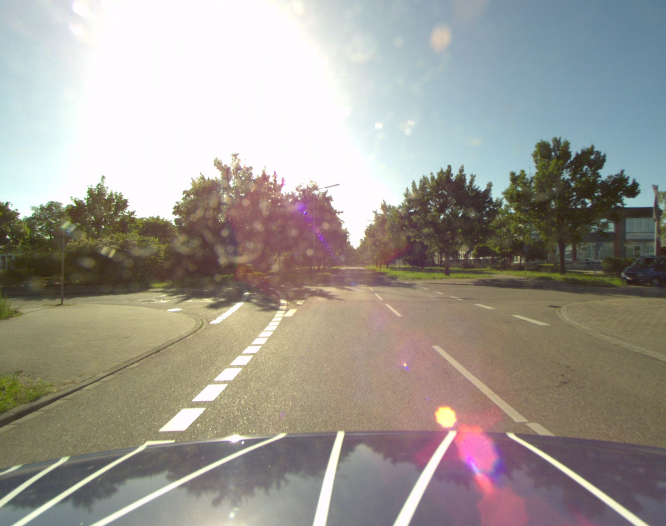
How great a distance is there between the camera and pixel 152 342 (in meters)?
7.44

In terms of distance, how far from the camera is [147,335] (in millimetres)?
8178

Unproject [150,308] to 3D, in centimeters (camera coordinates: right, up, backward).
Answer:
(-747, -188, -1369)

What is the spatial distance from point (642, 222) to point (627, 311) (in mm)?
49559

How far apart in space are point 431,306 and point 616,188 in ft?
77.5

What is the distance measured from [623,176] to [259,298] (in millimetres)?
29398

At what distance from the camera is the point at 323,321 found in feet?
31.7

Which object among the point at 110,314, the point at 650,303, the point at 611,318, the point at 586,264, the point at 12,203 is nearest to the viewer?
the point at 611,318

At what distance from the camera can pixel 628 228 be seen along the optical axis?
46.2 m

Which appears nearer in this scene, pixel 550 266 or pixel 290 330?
pixel 290 330

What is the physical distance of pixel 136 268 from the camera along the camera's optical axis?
80.5 feet

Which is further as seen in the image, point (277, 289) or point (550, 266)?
point (550, 266)

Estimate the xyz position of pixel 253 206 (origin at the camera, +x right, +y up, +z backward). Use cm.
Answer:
(-872, 614, -3668)

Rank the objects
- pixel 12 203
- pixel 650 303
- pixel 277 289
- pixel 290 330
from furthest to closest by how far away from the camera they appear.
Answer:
pixel 12 203 > pixel 277 289 > pixel 650 303 > pixel 290 330

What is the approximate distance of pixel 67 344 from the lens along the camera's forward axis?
7208 millimetres

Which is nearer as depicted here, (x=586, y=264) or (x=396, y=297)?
(x=396, y=297)

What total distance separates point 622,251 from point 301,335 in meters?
56.7

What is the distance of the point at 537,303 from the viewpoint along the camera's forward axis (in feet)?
45.8

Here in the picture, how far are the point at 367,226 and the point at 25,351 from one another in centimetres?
6190

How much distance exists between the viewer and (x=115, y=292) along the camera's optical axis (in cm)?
2084

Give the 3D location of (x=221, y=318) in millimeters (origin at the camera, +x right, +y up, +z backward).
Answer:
(-3649, -1814, -10889)

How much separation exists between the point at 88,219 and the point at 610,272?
4923 cm

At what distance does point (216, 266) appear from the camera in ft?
128
